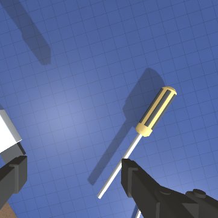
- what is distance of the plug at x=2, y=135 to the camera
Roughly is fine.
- about 14 cm
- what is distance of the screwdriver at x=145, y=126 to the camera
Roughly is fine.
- about 17 cm
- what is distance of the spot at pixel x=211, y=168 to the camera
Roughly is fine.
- about 20 cm
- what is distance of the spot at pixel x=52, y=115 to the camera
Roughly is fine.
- about 17 cm
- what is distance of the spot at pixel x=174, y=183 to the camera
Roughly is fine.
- about 20 cm
